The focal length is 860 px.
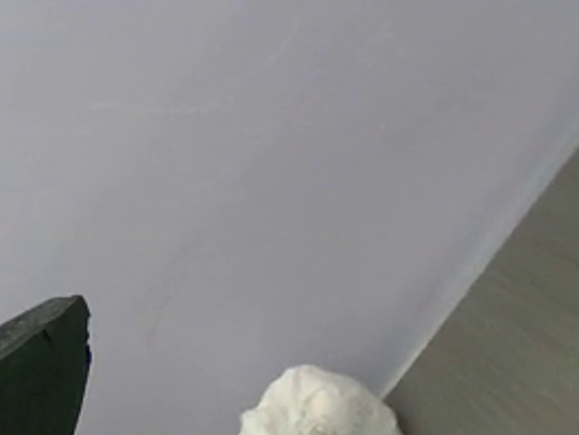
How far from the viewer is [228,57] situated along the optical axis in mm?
791

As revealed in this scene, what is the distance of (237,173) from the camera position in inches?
32.59

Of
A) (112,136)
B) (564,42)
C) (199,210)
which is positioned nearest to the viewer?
(112,136)

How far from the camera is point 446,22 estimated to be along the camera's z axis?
2.812ft

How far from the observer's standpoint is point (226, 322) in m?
0.869

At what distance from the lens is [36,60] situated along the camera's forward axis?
73.4 cm

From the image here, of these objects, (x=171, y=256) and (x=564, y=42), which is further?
(x=564, y=42)

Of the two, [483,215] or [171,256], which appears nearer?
[171,256]

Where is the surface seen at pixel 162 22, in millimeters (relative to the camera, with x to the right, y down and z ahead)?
(-110, -171, 761)

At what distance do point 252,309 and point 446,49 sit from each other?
33.1cm

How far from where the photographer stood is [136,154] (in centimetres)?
78.8

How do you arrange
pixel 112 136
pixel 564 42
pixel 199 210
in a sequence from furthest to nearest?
pixel 564 42
pixel 199 210
pixel 112 136

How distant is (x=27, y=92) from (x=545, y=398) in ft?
1.683

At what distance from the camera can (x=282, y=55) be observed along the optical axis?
2.653ft

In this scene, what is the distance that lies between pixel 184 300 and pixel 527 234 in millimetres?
349

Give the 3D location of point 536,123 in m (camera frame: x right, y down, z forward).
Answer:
(0.274, -0.104, 0.932)

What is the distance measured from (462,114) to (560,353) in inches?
11.08

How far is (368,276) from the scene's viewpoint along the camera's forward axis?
0.912m

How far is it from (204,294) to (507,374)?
30.3 centimetres

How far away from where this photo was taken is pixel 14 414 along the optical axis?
0.120 metres

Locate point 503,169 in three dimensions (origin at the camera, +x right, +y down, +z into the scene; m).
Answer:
(0.237, -0.053, 0.934)

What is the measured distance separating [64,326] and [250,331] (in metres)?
0.748

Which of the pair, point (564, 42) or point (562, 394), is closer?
point (562, 394)
